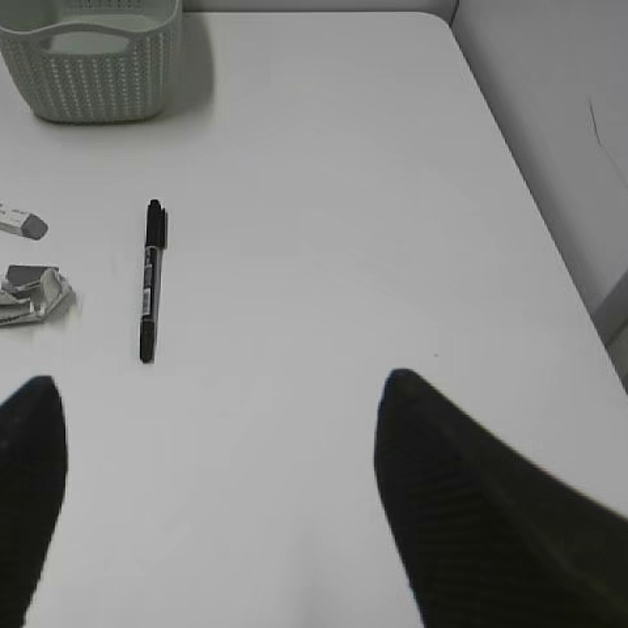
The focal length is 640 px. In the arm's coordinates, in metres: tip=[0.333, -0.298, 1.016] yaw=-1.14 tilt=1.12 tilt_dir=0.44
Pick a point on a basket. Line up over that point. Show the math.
Basket: pixel (85, 59)
Where the gripper would land: below the image
Offset right in the image ~ -0.099 m
Offset up in the image ~ 0.386 m
Image right, in the arm's axes = (cos(yaw), sin(yaw)) = (cos(-1.14), sin(-1.14)) = (0.418, -0.909)
Image up, in the arm's axes = (-sin(yaw), cos(yaw)) = (0.909, 0.418)
Move = offset right * image right + offset up * image up = -0.099 * (0.418, -0.909) + 0.386 * (0.909, 0.418) = (0.309, 0.251) m
Goal = tip + move = (0.333, -0.298) + (0.309, 0.251) = (0.642, -0.047) m
Distance to move = sqrt(0.309**2 + 0.251**2) = 0.398 m
Lined up before moving (within 0.02 m)? 0.398 >= 0.02, so no
